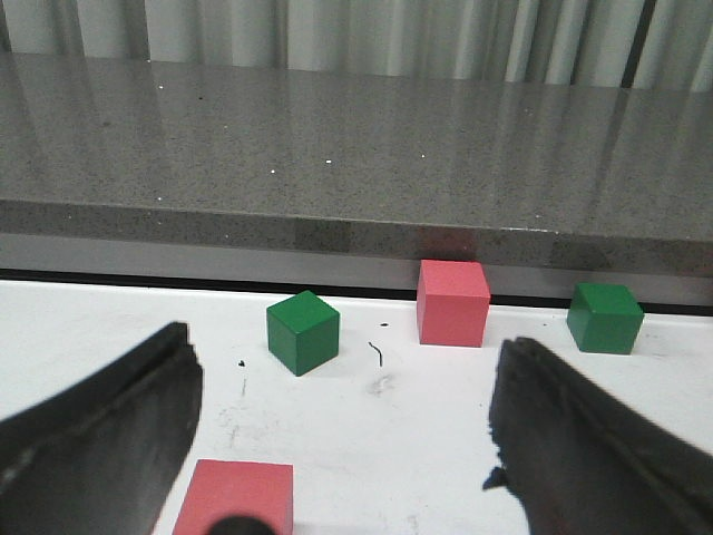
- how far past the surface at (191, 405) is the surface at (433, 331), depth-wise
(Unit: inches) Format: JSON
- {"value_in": 16.2}
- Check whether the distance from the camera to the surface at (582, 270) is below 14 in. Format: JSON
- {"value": false}
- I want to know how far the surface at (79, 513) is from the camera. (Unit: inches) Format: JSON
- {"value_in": 2.9}
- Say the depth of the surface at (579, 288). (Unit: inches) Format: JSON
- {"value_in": 21.3}
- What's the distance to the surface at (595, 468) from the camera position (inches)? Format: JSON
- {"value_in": 3.1}
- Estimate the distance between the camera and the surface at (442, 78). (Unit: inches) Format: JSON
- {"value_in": 44.2}
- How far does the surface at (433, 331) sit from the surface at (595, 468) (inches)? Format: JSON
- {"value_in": 17.4}
